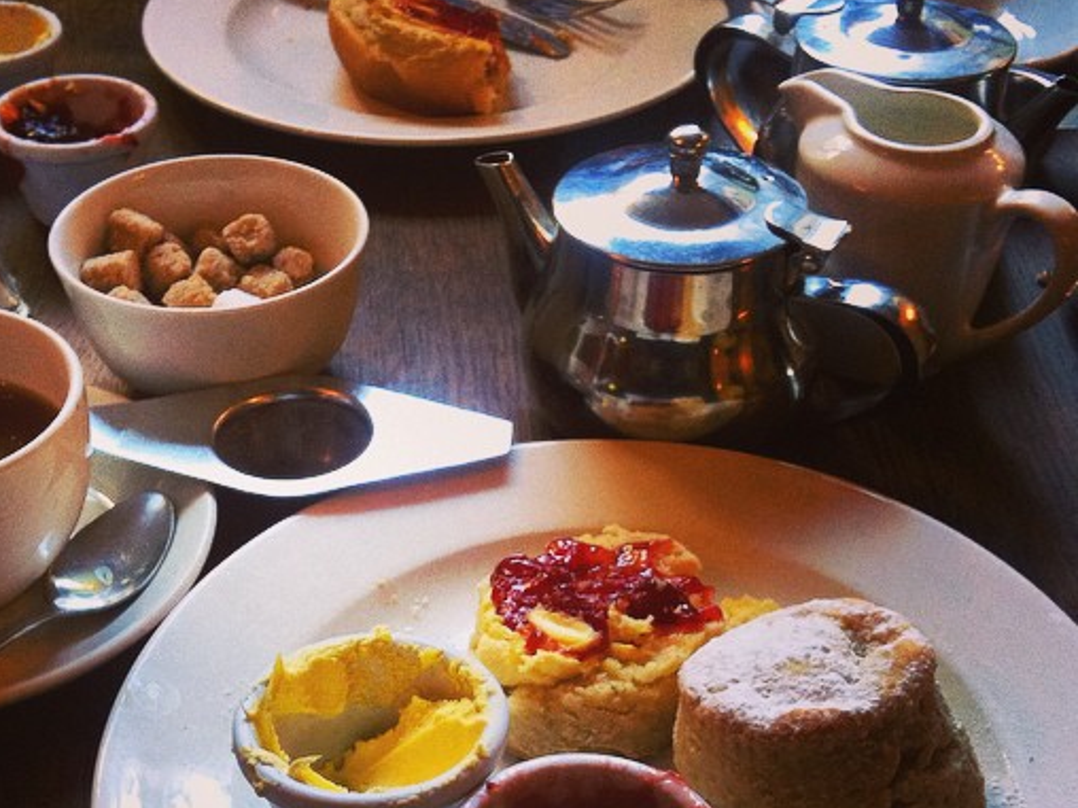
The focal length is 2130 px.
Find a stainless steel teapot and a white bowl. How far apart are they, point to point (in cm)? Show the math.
Stainless steel teapot: pixel (697, 291), depth ≈ 62.8 cm
White bowl: pixel (219, 329), depth ≈ 65.9 cm
Gap in the image plane ≈ 14.4 cm
Depth gap = 65.9 − 62.8 = 3.1 cm
Distance = √(gap in the image plane² + depth gap²) = √(14.4² + 3.1²) = 14.7 cm
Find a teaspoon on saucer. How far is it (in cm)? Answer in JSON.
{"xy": [68, 590], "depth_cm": 59.5}
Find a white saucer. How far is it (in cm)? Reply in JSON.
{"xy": [1021, 20], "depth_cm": 85.8}
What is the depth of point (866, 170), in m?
0.657
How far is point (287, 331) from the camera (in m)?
0.667
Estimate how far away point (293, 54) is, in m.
0.894
